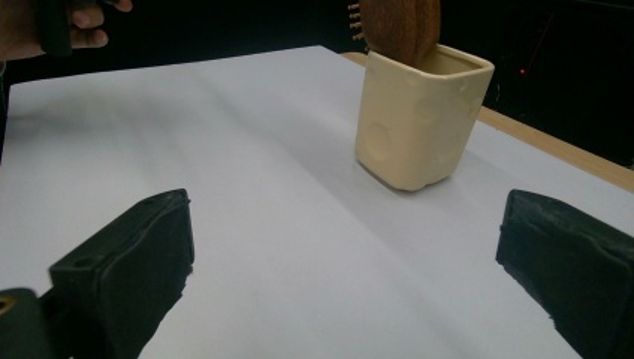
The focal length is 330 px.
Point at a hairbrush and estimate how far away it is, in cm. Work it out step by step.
Location: (396, 23)
Opposite edges: (359, 33), (438, 33)
Apparent span = 438 − 359 = 79 px
True span ≈ 6.7 cm
Depth = focal length × true span / apparent span = 330 × 6.7 / 79 = 28.0 cm
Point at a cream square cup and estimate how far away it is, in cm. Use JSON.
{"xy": [420, 102], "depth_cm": 23.9}
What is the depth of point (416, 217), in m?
0.27
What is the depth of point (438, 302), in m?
0.21
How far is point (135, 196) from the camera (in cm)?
27.4
